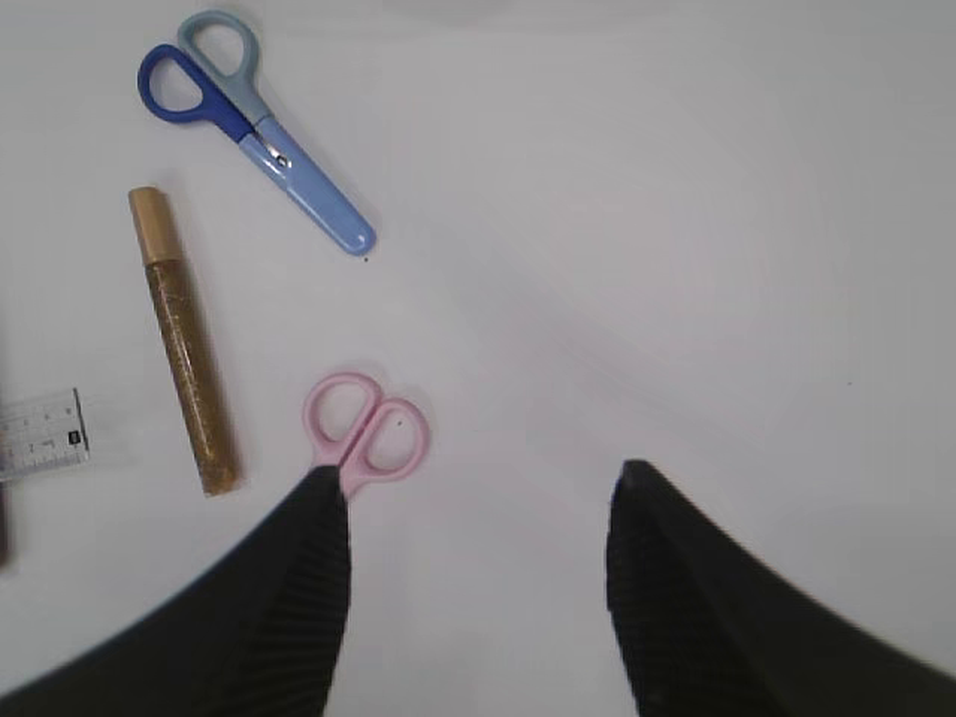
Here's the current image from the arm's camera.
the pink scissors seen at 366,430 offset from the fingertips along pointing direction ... 16cm
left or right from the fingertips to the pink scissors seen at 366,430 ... Left
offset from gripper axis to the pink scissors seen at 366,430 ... Left: 4cm, then down: 9cm
